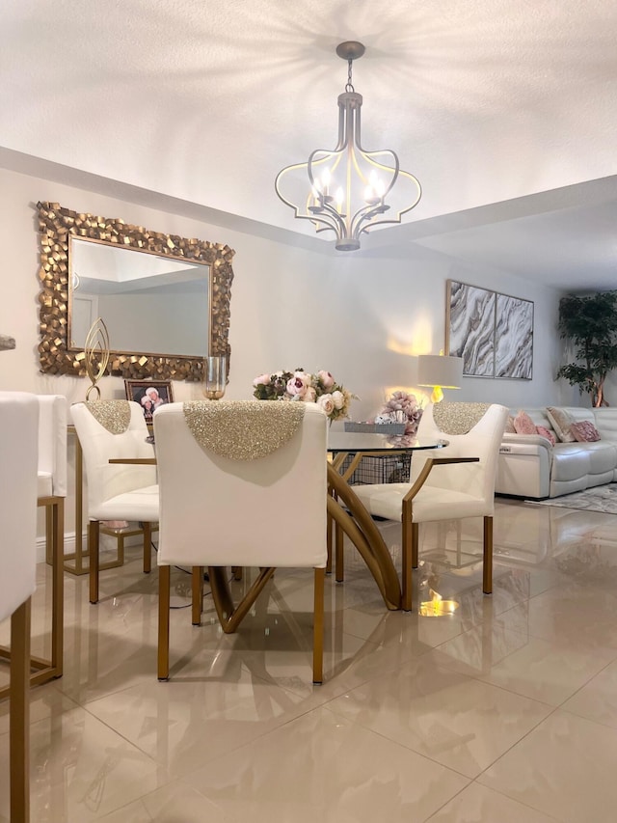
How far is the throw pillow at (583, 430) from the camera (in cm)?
655.5
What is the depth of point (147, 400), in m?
3.744
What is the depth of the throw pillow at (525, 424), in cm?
556.6
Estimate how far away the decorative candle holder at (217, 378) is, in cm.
269.7
